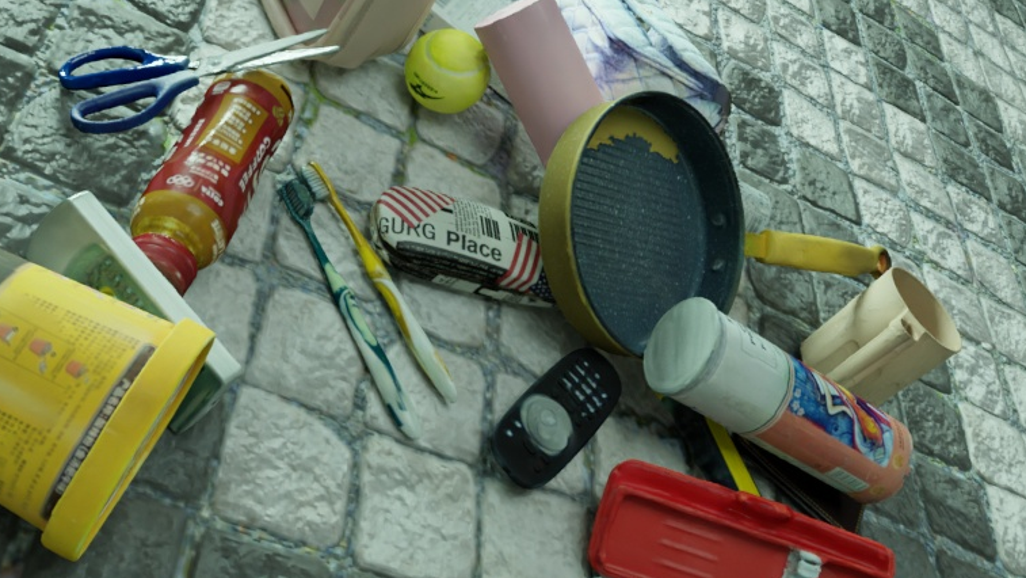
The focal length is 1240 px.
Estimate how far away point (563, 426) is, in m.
0.81
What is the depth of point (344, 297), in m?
0.78
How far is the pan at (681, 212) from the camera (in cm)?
95.7
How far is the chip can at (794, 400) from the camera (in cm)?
88.7
